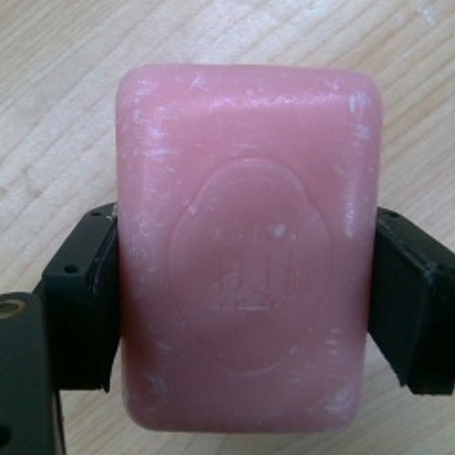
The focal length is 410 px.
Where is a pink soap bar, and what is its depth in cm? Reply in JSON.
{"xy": [249, 141], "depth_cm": 7.3}
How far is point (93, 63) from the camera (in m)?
0.121
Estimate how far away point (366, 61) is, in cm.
12.0
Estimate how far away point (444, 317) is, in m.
0.068
